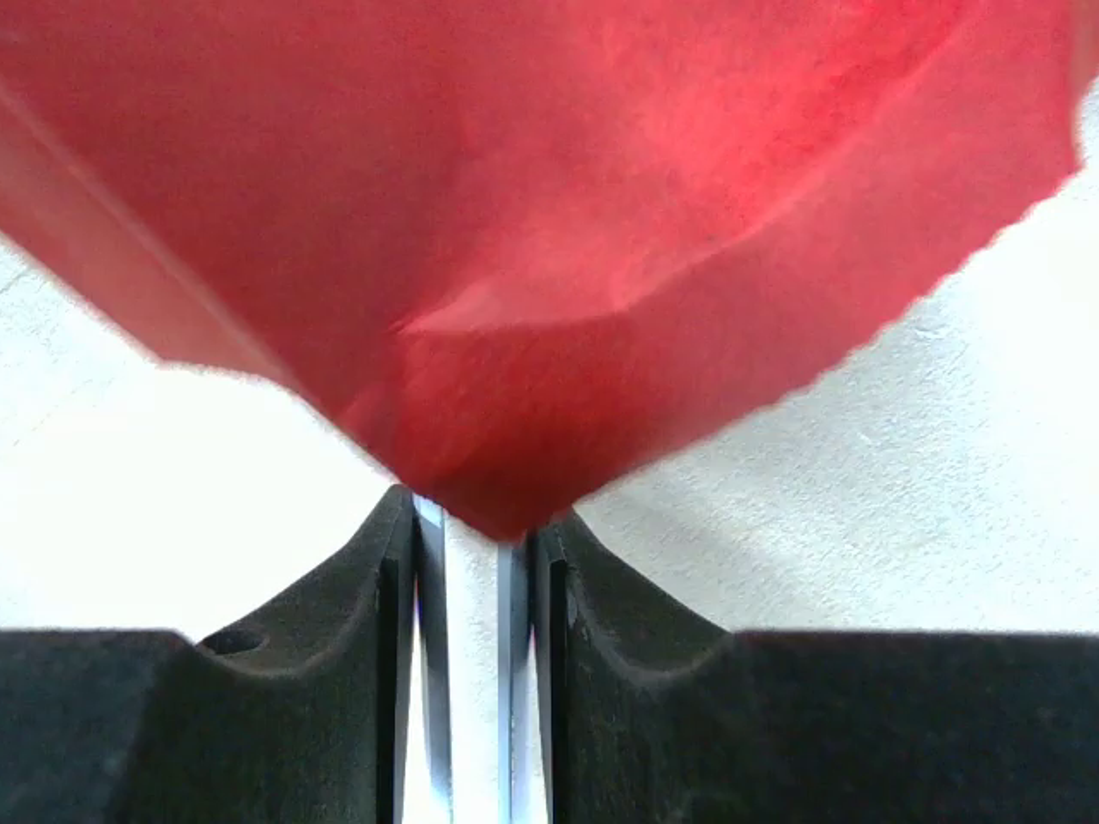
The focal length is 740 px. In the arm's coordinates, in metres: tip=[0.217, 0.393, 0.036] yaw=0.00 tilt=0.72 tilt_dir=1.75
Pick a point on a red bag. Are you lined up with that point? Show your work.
Red bag: pixel (538, 222)
Going straight down, the gripper lands at: (493, 472)
Gap right in the image: about 0.010 m
Gap up in the image: about 0.056 m
Image right, in the arm's axes = (cos(yaw), sin(yaw)) = (cos(0.00), sin(0.00)) = (1.000, 0.000)
Image up, in the arm's axes = (-sin(yaw), cos(yaw)) = (0.000, 1.000)
Move = gap right * image right + gap up * image up = 0.010 * (1.000, 0.000) + 0.056 * (0.000, 1.000) = (0.010, 0.056) m
New position = tip + move = (0.217, 0.393) + (0.010, 0.056) = (0.227, 0.449) m
Length of the move = sqrt(0.010^2 + 0.056^2) = 0.057 m
Lined up (within 0.02 m)? 0.057 >= 0.02, so no
